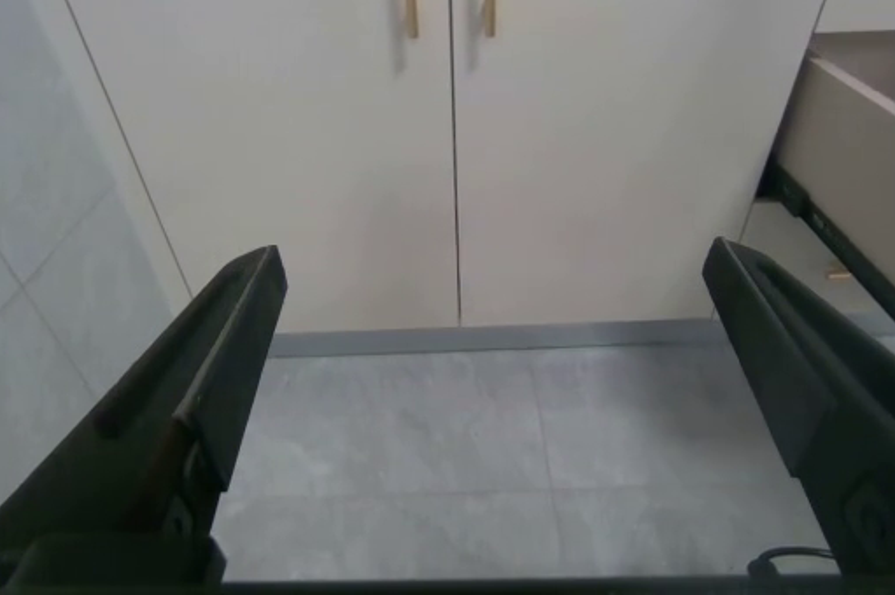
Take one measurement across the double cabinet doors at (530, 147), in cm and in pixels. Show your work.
True span ≈ 74.9 cm
Edges: (132, 147), (768, 147)
Span in pixels = 768 − 132 = 636 px
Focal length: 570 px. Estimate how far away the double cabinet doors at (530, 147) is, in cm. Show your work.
Distance = focal length × true span ÷ span in pixels = 570 × 74.9 ÷ 636 = 67.1 cm
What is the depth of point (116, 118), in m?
0.631
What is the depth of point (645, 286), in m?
0.813
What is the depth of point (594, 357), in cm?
94.3
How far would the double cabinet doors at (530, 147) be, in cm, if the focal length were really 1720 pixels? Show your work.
Distance = focal length × true span ÷ span in pixels = 1720 × 74.9 ÷ 636 = 202.6 cm
